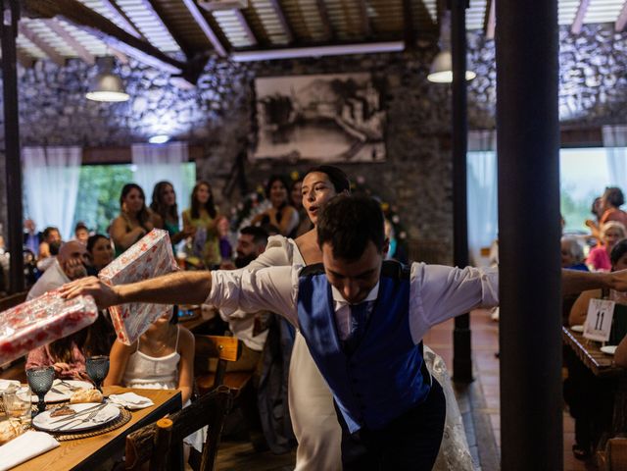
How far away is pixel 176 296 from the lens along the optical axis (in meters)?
1.62

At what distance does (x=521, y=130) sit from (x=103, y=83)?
6.53 metres

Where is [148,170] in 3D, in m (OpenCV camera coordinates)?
(-2.54, -1.00, 10.46)

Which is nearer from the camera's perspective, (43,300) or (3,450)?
(43,300)

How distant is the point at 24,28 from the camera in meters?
9.45

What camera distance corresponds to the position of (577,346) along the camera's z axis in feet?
11.0

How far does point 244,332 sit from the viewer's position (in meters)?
4.05

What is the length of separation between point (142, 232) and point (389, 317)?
3.62 metres

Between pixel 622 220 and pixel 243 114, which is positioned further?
pixel 243 114

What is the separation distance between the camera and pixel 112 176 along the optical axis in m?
11.1

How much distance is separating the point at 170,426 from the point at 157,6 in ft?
27.1

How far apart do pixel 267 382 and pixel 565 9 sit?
7.47 metres

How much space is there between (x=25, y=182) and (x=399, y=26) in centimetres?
626

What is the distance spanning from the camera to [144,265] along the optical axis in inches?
69.1

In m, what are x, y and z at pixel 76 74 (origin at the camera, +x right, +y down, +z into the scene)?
(-3.71, -2.53, 10.68)

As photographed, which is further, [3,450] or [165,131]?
[165,131]

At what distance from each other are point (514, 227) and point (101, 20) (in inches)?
244

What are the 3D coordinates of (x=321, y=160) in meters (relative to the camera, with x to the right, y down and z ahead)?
(0.12, -1.10, 10.04)

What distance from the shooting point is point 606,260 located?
612 cm

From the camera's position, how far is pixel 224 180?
10344mm

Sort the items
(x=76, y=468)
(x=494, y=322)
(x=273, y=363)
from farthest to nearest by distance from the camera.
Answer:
(x=494, y=322)
(x=273, y=363)
(x=76, y=468)

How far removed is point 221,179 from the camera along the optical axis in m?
10.4

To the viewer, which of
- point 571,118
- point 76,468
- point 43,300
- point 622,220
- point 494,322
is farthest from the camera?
point 571,118
